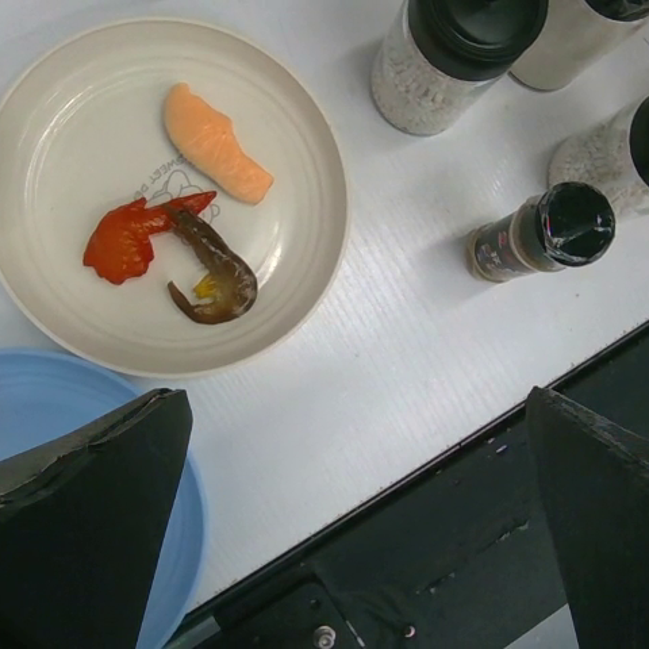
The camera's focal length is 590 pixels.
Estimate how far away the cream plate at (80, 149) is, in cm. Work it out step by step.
Real size ≈ 19.8 cm
Edges: (0, 278), (323, 117)
Size in pixels = sqrt((323 - 0)^2 + (278 - 117)^2) = 361 px
Depth = focal length * real size / size in pixels = 590 * 19.8 / 361 = 32.4 cm
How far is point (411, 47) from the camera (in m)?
0.28
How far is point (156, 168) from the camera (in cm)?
34.0
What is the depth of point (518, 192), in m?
0.39
